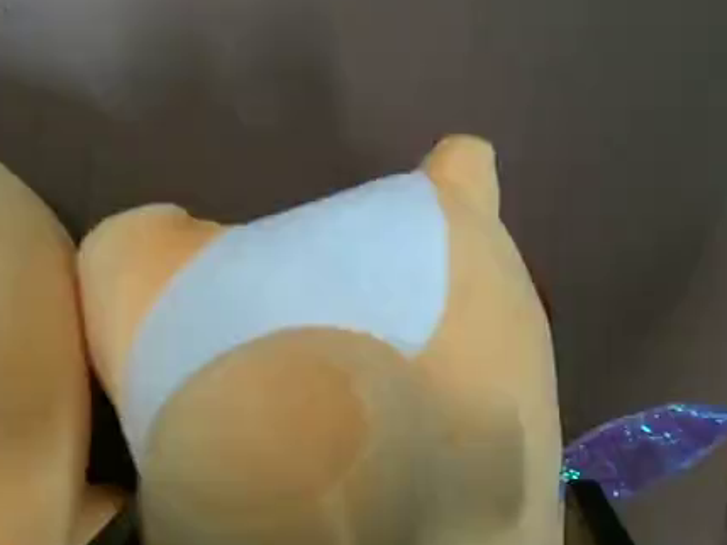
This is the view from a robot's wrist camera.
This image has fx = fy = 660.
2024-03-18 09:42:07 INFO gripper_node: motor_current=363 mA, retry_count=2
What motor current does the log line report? 363 mA
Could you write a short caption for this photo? A soft tan shape with a white patch sits against a dull brown background.
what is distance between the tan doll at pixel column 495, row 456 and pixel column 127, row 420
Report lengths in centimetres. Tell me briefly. Close to 8.2 centimeters.
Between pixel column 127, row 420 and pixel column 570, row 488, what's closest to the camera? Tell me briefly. Looks like pixel column 570, row 488.
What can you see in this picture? A blurry close-up shows a rounded tan object, perhaps a plush toy, with a white patch, another tan shape at the left edge and a sparkly purple leaf-shaped piece at the right.
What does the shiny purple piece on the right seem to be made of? Glittery, iridescent plastic or fabric
